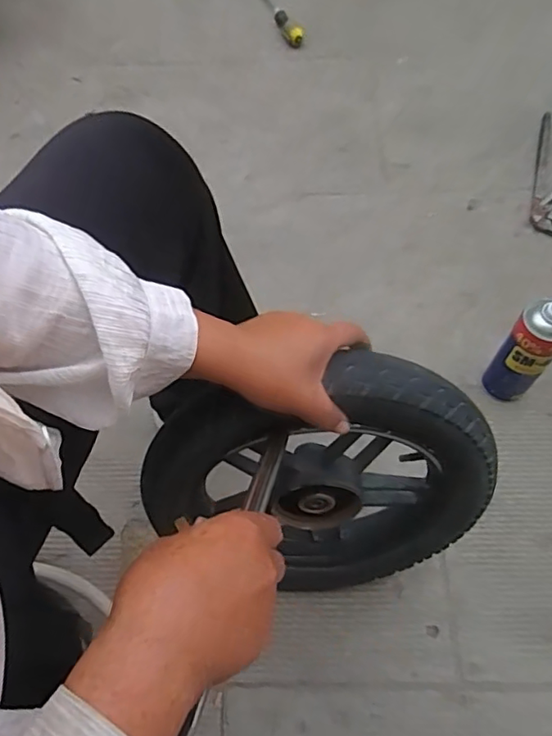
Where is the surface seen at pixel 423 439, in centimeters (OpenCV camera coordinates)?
(12.8, 6.5, 50.1)

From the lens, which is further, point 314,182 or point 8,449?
point 314,182

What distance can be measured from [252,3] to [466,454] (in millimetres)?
1235

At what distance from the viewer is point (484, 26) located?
1.30m

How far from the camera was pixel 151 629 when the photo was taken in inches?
9.69

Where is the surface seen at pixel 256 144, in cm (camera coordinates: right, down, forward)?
(-4.0, -42.9, 114.7)

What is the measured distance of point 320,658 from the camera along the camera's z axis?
0.65 m

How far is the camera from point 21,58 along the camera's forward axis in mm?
1267

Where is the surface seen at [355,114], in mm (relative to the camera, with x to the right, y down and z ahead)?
(152, -492, 1172)

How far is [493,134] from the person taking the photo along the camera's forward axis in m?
1.16

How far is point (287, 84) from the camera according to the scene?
122.4cm

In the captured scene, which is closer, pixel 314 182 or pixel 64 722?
pixel 64 722

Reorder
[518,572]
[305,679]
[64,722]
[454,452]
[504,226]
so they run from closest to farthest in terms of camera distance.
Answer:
1. [64,722]
2. [454,452]
3. [305,679]
4. [518,572]
5. [504,226]

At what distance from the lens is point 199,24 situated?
4.357 feet

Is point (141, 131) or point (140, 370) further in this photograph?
point (141, 131)

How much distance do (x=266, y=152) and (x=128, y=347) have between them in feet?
2.90

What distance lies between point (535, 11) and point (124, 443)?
124.7cm

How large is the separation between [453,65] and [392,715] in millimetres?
1234

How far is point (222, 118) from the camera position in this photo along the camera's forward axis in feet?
3.91

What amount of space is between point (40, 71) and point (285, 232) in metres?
0.68

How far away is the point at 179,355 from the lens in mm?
374

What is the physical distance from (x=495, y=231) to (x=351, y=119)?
369 millimetres

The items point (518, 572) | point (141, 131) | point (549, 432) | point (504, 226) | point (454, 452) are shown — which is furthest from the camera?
point (504, 226)
